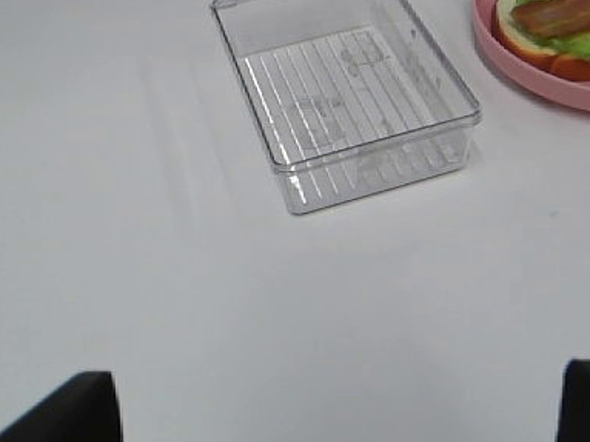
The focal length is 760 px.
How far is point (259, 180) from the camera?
1.648 feet

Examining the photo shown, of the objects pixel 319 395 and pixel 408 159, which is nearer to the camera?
pixel 319 395

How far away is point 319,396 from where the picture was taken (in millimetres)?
396

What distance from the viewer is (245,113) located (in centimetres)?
54.8

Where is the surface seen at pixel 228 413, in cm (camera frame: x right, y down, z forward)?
(-3.4, 9.9, 39.5)

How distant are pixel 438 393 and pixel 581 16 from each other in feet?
0.994

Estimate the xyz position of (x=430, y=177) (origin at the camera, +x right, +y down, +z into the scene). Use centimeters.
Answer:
(8.8, -2.8, 48.9)

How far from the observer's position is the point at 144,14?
64.1 cm

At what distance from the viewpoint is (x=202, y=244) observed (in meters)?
0.472

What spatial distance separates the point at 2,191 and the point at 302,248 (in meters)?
0.209

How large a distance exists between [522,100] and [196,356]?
0.289m

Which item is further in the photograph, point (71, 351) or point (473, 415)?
point (71, 351)

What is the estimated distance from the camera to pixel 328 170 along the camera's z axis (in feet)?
1.507

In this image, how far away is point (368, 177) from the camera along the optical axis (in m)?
0.472

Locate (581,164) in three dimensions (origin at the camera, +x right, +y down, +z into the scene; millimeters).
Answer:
(186, -37, 485)

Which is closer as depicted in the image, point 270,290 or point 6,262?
point 270,290

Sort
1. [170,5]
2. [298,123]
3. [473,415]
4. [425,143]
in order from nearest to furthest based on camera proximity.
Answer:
[473,415] → [425,143] → [298,123] → [170,5]

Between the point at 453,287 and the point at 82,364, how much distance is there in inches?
8.30

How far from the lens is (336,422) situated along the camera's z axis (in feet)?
1.264

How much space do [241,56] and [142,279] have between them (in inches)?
8.49

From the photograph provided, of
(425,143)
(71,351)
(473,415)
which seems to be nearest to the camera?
(473,415)

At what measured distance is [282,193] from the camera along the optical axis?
471 millimetres

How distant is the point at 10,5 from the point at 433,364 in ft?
1.600
